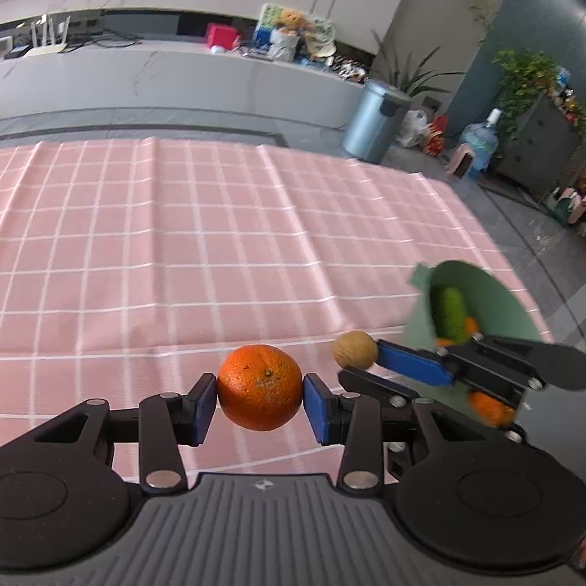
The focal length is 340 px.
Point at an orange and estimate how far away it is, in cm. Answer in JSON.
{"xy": [259, 387], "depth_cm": 13.4}
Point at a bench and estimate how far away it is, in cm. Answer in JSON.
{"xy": [126, 253], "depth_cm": 29.7}
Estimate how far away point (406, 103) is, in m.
1.243
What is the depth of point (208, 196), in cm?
37.7
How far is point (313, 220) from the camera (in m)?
0.401
